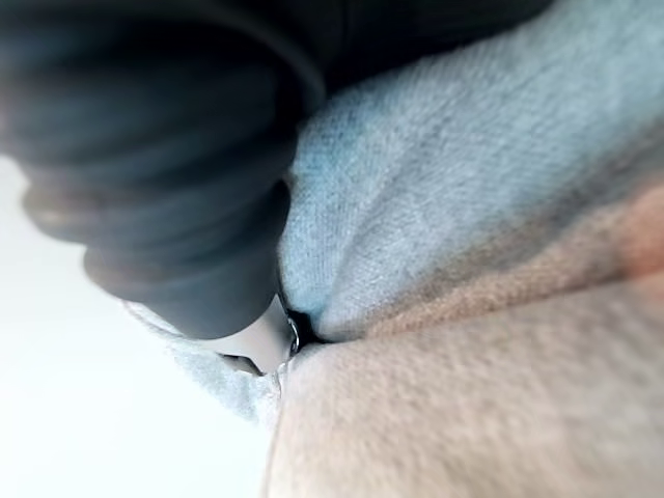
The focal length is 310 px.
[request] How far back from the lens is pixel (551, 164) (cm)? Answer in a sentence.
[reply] Pixel (551, 164) sits about 6.3 centimeters away.
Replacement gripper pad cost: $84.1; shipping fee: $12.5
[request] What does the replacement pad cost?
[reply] The replacement gripper pad costs $84.1.
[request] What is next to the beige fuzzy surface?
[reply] A bluish-grey cloth is next to the beige fuzzy surface.
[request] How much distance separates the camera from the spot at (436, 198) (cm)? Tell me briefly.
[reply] Close to 7.1 centimeters.
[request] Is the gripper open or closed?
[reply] It appears to be closed, though its tips are mostly hidden from view.
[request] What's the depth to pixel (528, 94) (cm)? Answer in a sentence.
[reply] The camera is 5.9 centimeters from pixel (528, 94).
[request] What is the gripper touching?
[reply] Bluish-grey fabric
